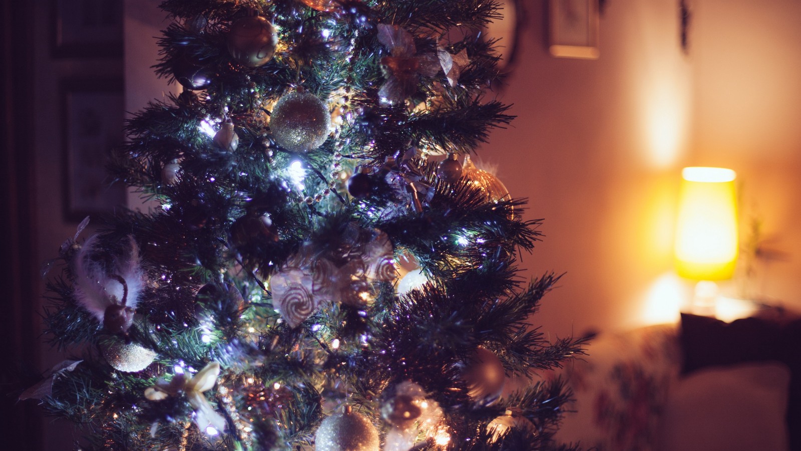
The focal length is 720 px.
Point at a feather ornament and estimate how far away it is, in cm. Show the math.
Position in the image: (109, 285)
Endpoints: (96, 235), (121, 333)
Apparent span = sqrt((121 - 96)**2 + (333 - 235)**2) = 101 px
Actual span ~ 12.4 cm
Depth = focal length * actual span / apparent span = 720 * 12.4 / 101 = 88.4 cm
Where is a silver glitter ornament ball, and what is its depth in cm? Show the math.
Position in the image: (300, 122)
Endpoints: (270, 115), (328, 128)
Apparent span = sqrt((328 - 270)**2 + (128 - 115)**2) = 59 px
Actual span ~ 7.2 cm
Depth = focal length * actual span / apparent span = 720 * 7.2 / 59 = 87.9 cm
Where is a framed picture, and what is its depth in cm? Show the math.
Position in the image: (91, 145)
Endpoints: (88, 213), (93, 80)
Apparent span = sqrt((93 - 88)**2 + (213 - 80)**2) = 133 px
Actual span ~ 27.1 cm
Depth = focal length * actual span / apparent span = 720 * 27.1 / 133 = 146.7 cm
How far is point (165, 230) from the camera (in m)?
0.887
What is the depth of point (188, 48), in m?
0.893
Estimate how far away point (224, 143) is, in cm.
86.9
